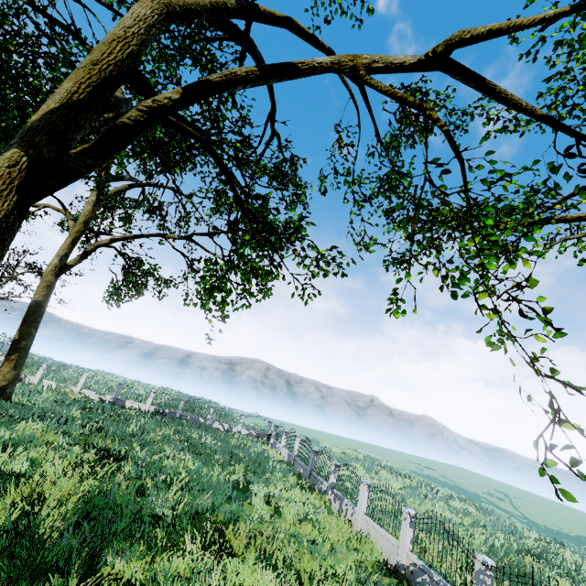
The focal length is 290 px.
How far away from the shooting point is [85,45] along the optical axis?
8.37 meters

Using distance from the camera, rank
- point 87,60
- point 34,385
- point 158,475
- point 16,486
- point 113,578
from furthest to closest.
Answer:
1. point 34,385
2. point 158,475
3. point 16,486
4. point 113,578
5. point 87,60

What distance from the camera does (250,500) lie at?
14.3 metres

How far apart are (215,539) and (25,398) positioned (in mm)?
18665

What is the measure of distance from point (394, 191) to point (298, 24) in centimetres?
929

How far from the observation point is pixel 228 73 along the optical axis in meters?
5.70

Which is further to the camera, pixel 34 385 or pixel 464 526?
pixel 34 385

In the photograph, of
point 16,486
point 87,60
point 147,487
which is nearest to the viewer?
point 87,60

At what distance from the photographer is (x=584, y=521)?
42.0 m

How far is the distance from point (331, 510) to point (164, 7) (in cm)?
2090

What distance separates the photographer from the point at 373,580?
10.4 metres

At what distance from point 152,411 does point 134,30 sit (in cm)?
2879

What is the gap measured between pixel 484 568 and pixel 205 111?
18.8 metres

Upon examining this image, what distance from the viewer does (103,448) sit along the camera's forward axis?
51.3 feet

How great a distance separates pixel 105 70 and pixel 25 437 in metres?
16.0

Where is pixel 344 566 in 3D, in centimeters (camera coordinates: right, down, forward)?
(178, 943, 1011)

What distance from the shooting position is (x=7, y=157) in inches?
198

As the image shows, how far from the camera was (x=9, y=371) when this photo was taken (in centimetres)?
1889

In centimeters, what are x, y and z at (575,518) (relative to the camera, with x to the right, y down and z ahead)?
(4064, 3247, 4216)

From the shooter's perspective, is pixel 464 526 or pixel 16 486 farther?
pixel 464 526

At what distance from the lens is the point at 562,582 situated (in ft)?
43.0

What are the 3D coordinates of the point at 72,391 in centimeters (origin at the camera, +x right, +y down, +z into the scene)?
(-2007, 897, 2670)

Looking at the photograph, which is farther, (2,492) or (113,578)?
(2,492)
